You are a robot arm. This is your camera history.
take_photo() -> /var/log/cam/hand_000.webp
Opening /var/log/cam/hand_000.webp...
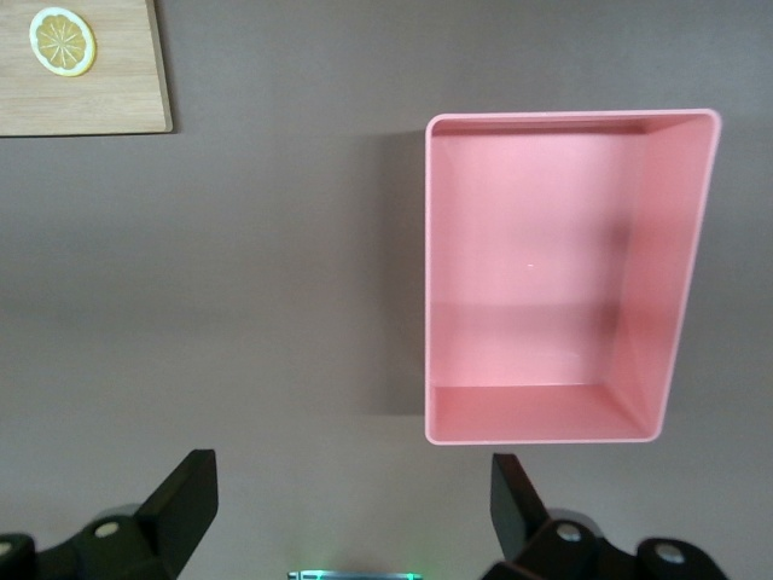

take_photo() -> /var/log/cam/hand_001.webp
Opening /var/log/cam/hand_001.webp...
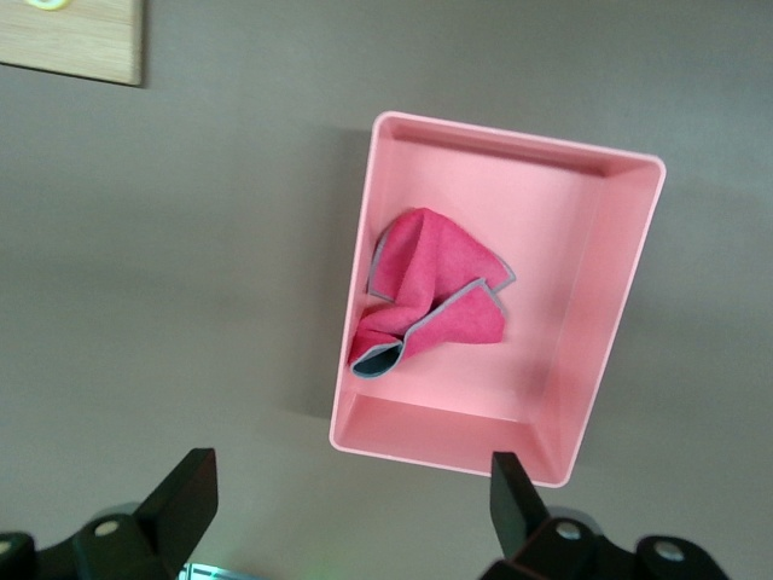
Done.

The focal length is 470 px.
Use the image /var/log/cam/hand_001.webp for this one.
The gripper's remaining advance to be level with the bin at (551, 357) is 360 mm.
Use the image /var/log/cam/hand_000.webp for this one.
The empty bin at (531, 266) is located 403 mm from the end effector's fingertips.
